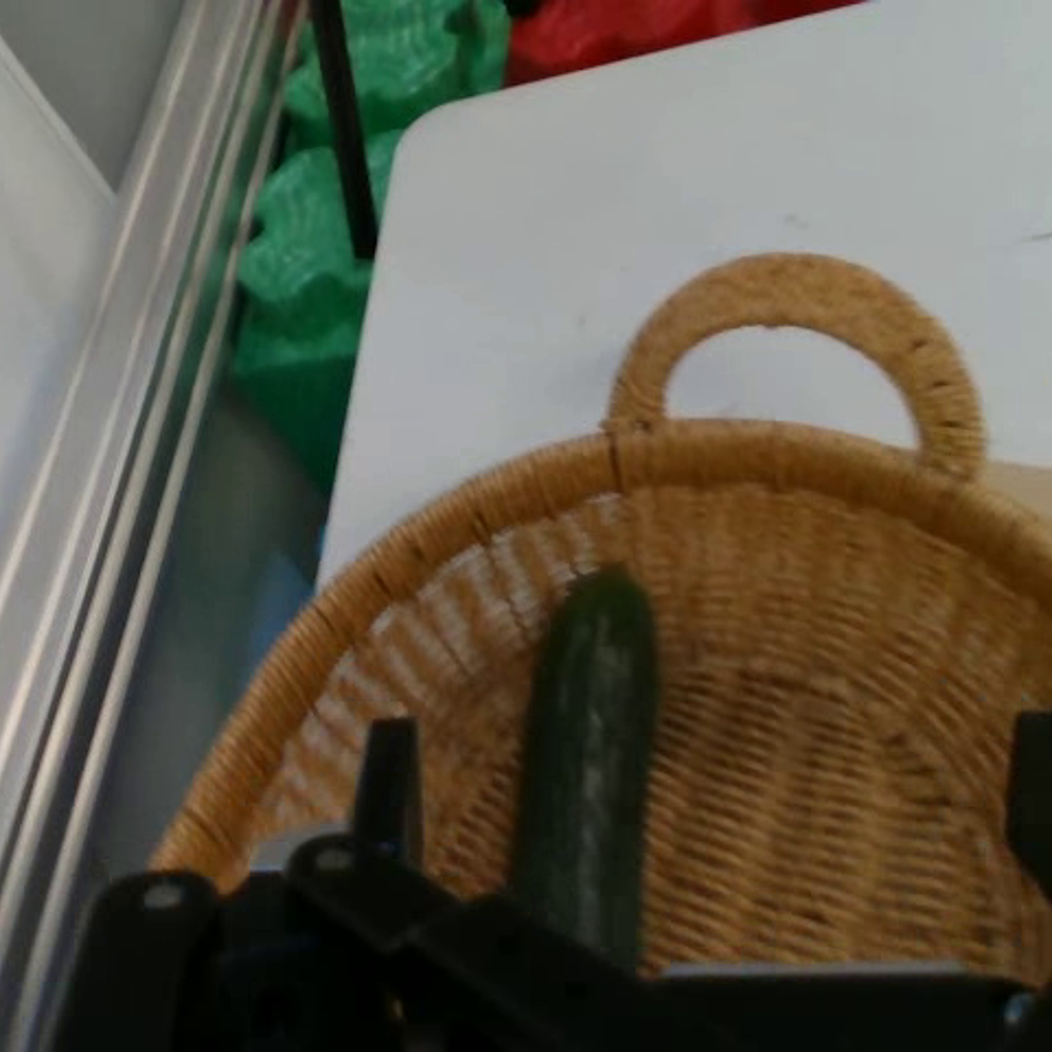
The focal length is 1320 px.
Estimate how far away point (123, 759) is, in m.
0.637
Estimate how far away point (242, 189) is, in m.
0.764
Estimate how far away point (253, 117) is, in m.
0.785
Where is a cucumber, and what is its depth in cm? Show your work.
Pixel: (590, 768)
Edge pixels: (522, 761), (649, 770)
Span in pixels = sqrt((649 - 522)^2 + (770 - 761)^2) = 127 px
Actual span ≈ 3.7 cm
Depth = focal length * actual span / span in pixels = 1320 * 3.7 / 127 = 38.5 cm
